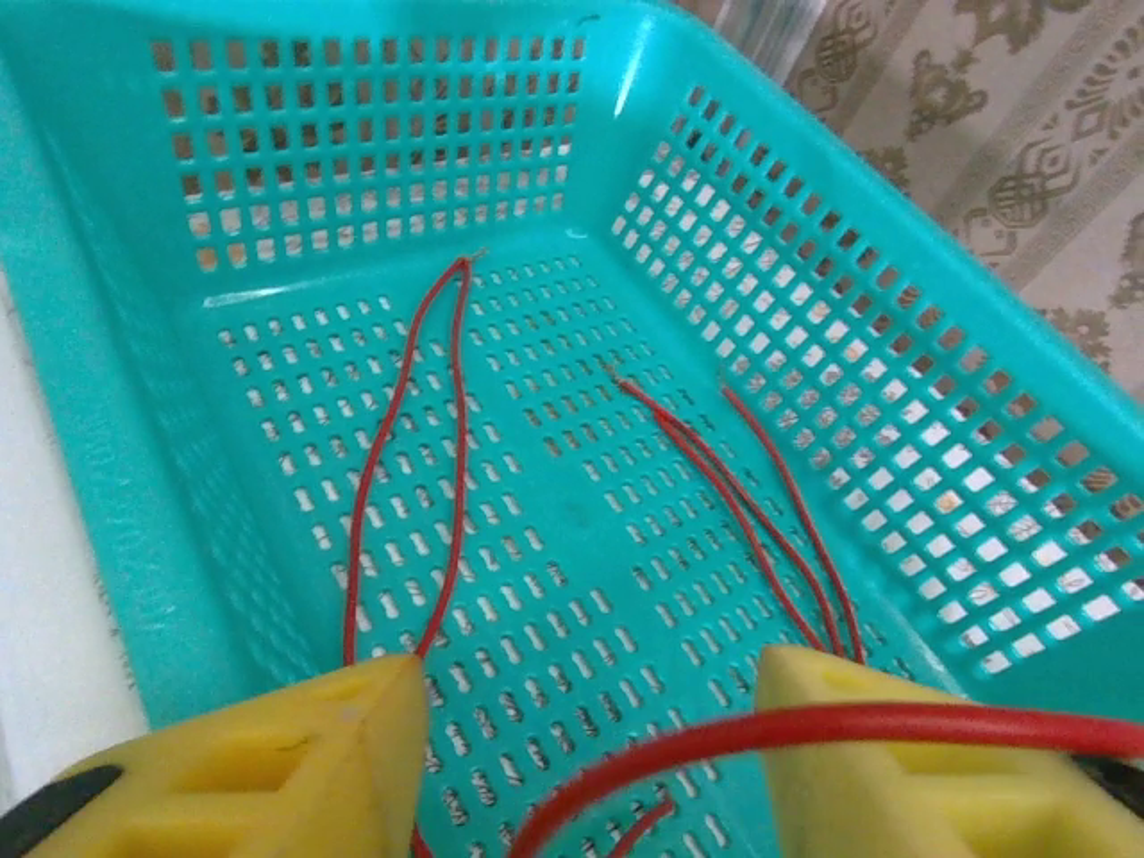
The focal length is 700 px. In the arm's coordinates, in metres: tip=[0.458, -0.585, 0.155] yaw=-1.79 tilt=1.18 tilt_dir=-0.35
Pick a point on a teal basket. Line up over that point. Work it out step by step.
Teal basket: pixel (240, 188)
Going straight down, the gripper lands at: (453, 850)
Offset right in the picture ≈ -0.106 m
Offset up in the picture ≈ 0.192 m
Picture right, in the arm's axes = (cos(yaw), sin(yaw)) = (cos(-1.79), sin(-1.79)) = (-0.217, -0.976)
Picture up, in the arm's axes = (-sin(yaw), cos(yaw)) = (0.976, -0.217)
Move = offset right × picture right + offset up × picture up = -0.106 × (-0.217, -0.976) + 0.192 × (0.976, -0.217) = (0.210, 0.062) m
Target = tip + move = (0.458, -0.585) + (0.210, 0.062) = (0.668, -0.523) m
Distance to move = √(0.210² + 0.062²) = 0.219 m
Lined up to begin with (within 0.02 m)? 0.219 ≥ 0.02, so no
